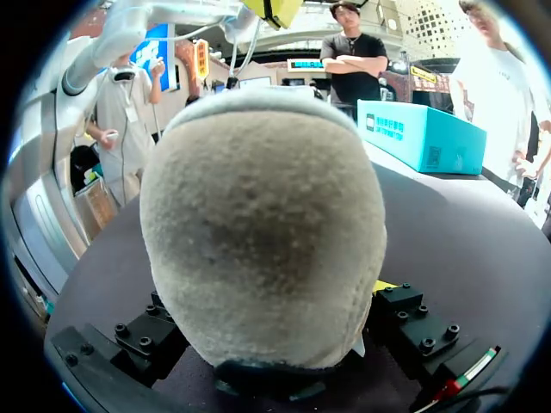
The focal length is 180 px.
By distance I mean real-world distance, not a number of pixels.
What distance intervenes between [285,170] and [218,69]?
669.5 cm

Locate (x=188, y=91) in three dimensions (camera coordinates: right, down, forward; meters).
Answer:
(-2.471, -3.010, 3.309)

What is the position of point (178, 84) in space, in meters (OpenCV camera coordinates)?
(-2.544, -2.967, 2.880)

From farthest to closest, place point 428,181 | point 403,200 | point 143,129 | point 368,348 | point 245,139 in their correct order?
1. point 143,129
2. point 428,181
3. point 403,200
4. point 368,348
5. point 245,139

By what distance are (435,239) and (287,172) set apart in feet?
0.646

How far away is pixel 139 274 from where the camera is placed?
13.7 centimetres

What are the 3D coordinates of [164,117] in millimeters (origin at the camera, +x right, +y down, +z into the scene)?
(-2651, -2023, 2832)

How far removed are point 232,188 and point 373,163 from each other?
0.371 meters

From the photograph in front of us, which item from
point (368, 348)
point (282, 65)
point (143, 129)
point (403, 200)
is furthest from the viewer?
point (282, 65)

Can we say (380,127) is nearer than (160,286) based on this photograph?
No

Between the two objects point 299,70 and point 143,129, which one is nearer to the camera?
point 143,129

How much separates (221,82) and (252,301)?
644.1 cm

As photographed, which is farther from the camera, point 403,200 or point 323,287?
point 403,200

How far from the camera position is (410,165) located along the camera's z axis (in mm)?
325

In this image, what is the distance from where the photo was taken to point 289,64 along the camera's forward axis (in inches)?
181.32

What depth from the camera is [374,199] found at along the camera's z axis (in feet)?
0.158

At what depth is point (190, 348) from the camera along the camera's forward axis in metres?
0.083

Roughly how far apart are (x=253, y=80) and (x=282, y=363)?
6765mm

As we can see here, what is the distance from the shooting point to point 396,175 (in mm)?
287

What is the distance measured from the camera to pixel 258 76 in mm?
4847

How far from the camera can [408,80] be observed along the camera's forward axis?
3.685 metres

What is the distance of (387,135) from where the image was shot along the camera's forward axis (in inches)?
15.44

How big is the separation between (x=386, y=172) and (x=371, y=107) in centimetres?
28.8
